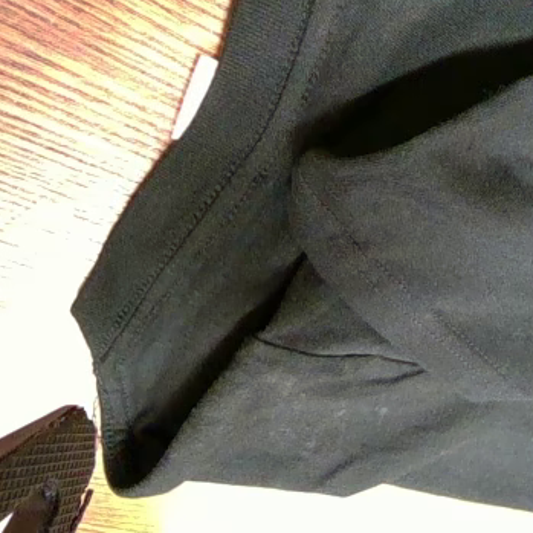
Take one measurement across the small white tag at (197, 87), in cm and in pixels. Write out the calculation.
True size ≈ 2.5 cm
Edges: (178, 138), (209, 57)
Size in the image = √((209 − 178)² + (138 − 57)²) = 87 px
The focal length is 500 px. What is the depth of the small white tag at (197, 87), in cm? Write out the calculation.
Distance = focal length × true size ÷ size in the image = 500 × 2.5 ÷ 87 = 14.4 cm
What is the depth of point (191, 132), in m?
0.14
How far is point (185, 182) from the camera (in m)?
0.15
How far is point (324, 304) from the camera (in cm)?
17.3
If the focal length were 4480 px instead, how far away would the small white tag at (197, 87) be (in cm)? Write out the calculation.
Distance = focal length × true size ÷ size in the image = 4480 × 2.5 ÷ 87 = 128.7 cm
